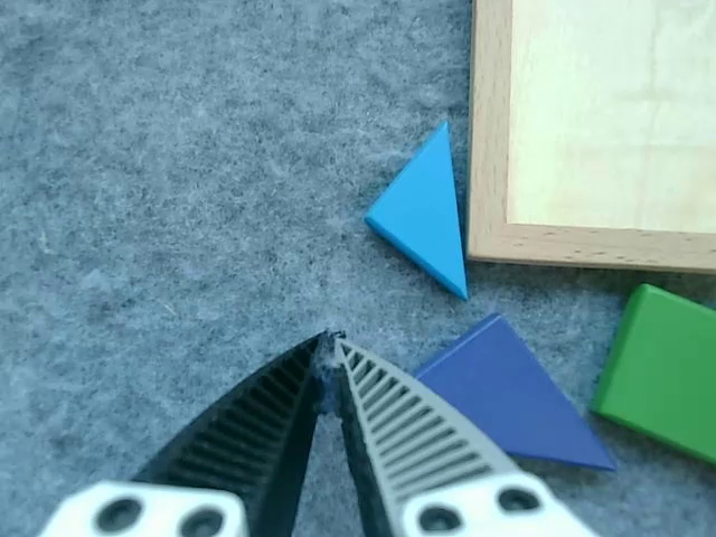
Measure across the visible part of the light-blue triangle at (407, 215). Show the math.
Physical size ≈ 2.3 cm
Edges: (366, 220), (458, 210)
Size in the image = √((458 - 366)² + (220 - 210)²) = 93 px
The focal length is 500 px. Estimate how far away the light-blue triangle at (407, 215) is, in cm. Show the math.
Distance = focal length × physical size / size in the image = 500 × 2.3 / 93 = 12.4 cm
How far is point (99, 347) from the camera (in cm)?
13.8
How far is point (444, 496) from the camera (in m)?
0.074
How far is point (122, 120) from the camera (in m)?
0.145
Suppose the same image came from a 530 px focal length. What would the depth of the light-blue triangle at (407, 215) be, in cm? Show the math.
Distance = focal length × physical size / size in the image = 530 × 2.3 / 93 = 13.1 cm
